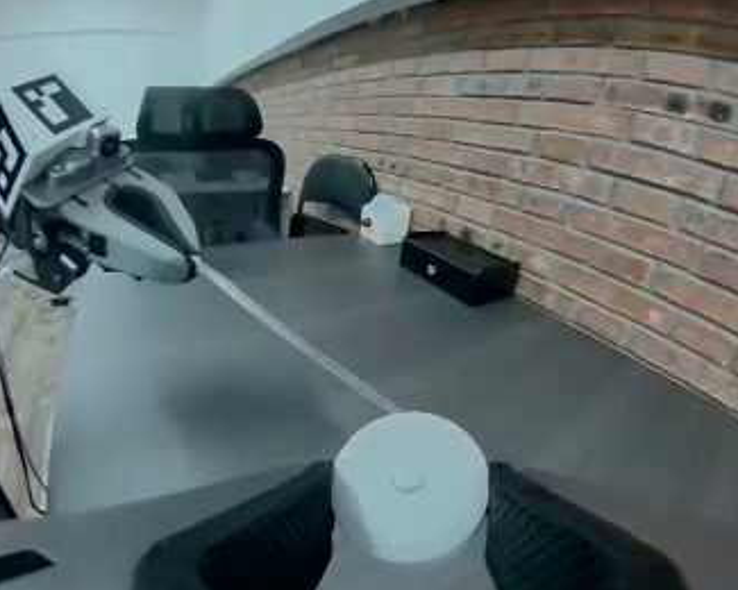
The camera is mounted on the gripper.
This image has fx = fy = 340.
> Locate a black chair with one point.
203,119
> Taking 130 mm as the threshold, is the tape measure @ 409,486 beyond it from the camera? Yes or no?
No
